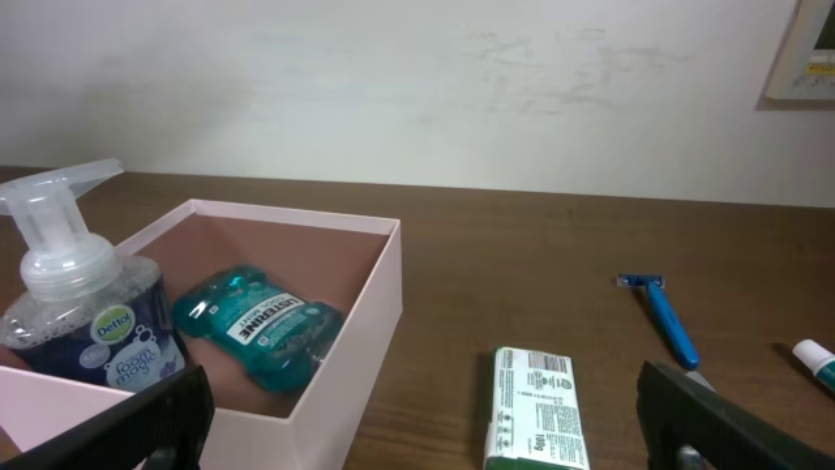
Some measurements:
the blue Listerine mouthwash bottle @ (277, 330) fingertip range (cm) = 23
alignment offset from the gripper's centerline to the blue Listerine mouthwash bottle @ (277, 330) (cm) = 10 to the left, 12 down
